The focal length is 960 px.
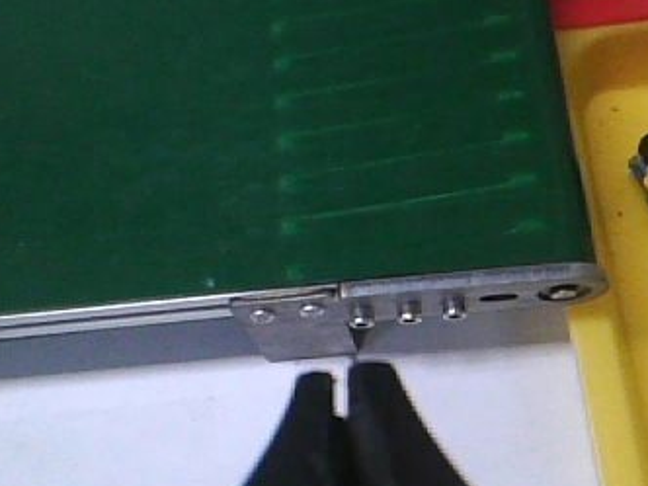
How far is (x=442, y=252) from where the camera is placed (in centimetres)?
28.9

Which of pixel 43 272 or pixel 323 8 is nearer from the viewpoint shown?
pixel 43 272

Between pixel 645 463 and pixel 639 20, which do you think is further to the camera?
pixel 639 20

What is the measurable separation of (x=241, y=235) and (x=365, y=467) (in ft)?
0.696

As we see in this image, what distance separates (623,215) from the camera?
356mm

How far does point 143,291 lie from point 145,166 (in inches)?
1.66

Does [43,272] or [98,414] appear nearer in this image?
[43,272]

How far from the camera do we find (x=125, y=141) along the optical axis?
12.40 inches

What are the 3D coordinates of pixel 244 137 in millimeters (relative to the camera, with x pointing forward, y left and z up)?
(311, 26, 34)

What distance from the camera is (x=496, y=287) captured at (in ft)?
0.942

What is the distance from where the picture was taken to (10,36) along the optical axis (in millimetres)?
334

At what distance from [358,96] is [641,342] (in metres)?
0.133

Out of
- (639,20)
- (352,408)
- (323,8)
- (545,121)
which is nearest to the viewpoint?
(352,408)

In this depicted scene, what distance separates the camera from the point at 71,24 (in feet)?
1.092

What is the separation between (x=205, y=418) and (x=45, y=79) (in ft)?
0.435

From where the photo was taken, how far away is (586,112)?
1.220 ft

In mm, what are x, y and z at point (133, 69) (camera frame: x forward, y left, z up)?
(324, 65, 59)

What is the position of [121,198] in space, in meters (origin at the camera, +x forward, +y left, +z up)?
(0.308, 0.065, 0.014)

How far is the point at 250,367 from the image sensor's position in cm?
35.8

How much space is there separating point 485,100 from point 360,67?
4.3 centimetres

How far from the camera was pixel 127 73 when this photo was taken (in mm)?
324

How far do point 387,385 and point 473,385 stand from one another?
245 mm

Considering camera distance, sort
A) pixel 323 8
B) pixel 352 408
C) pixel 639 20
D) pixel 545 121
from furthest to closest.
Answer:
pixel 639 20 → pixel 323 8 → pixel 545 121 → pixel 352 408
